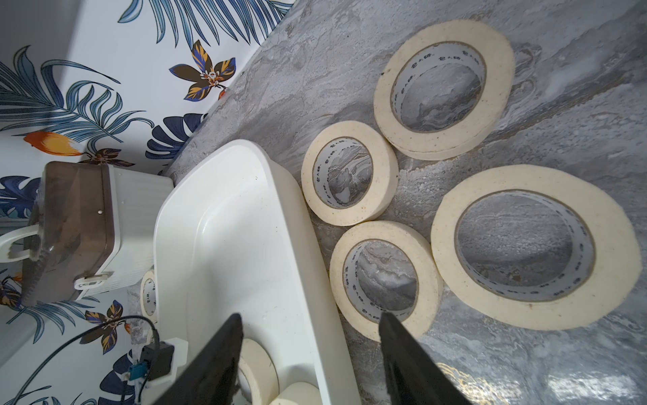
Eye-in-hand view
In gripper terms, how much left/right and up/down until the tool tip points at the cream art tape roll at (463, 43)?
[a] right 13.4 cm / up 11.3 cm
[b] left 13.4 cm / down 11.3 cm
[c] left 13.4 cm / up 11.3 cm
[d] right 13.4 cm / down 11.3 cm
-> a
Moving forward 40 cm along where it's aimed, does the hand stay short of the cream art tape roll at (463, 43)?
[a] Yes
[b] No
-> b
